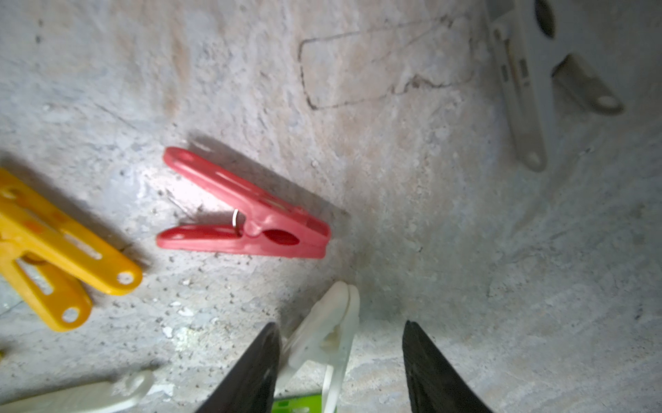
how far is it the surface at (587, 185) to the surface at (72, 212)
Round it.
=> 19 cm
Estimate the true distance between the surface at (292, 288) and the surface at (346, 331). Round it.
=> 3 cm
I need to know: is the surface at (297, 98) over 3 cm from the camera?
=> yes
